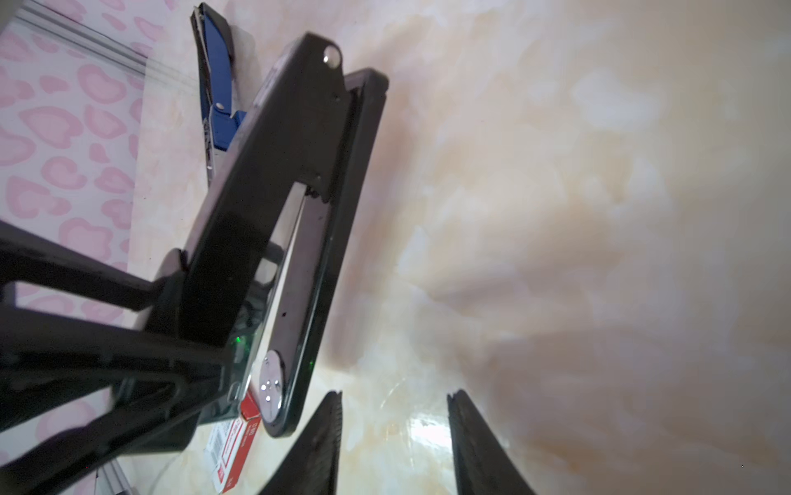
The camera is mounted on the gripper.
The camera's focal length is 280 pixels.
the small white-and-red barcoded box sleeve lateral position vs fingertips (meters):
0.12 to the left
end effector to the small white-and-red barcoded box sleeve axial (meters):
0.07
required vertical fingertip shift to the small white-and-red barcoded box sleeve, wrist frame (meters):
0.12 down
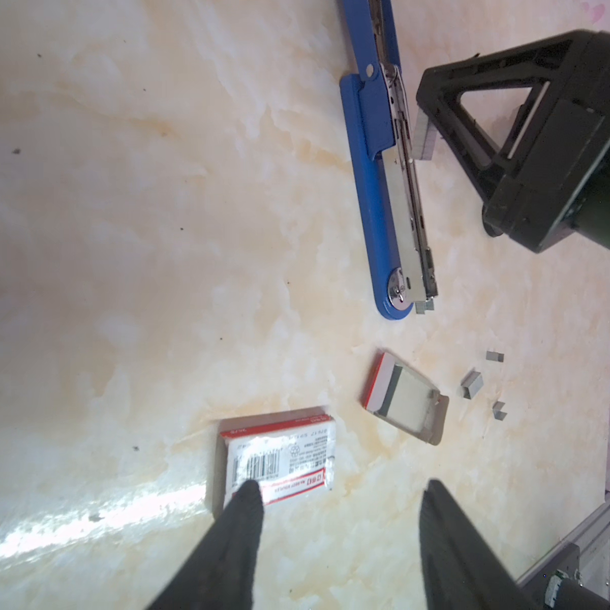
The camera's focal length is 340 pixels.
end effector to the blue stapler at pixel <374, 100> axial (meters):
0.17
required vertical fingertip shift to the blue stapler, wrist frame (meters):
0.10 up
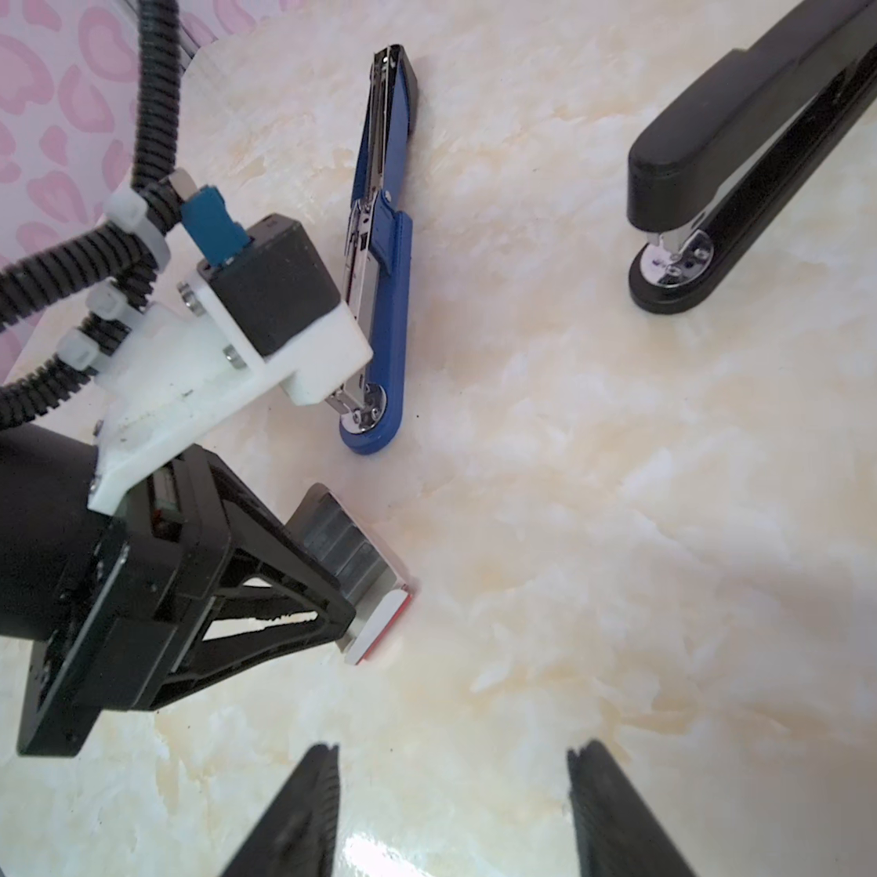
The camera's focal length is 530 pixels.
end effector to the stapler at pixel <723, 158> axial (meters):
0.15
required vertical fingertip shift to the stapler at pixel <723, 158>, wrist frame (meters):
0.10 up
